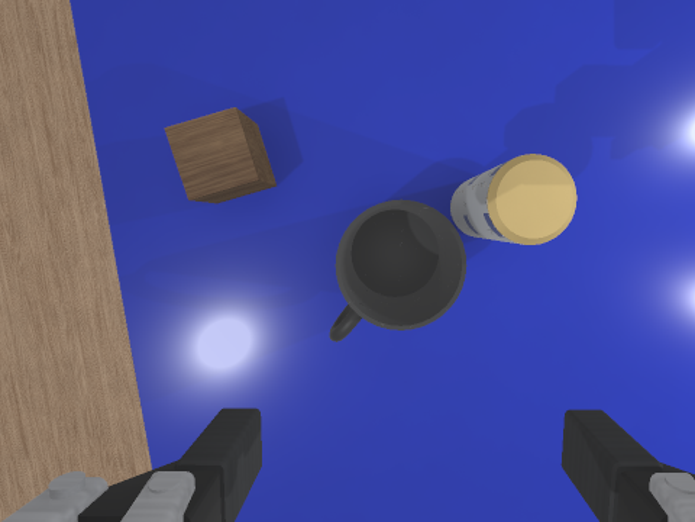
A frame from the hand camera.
The distance between the camera and the block at pixel (220, 157) comes out to 0.32 m.
distance from the block at pixel (220, 157) to the mug at pixel (398, 267) is roughly 0.17 m
The range from the camera to the mug at pixel (398, 267) is 0.36 m.
Between pixel (323, 416) and the can at pixel (517, 202), the one that lies farther from the camera is pixel (323, 416).
Along the camera's viewing axis, pixel (93, 355) is 1.07 m out.
Pixel (494, 344) lies at roughly 0.37 m from the camera.
distance from the can at pixel (517, 202) to pixel (238, 166) is roughly 0.20 m
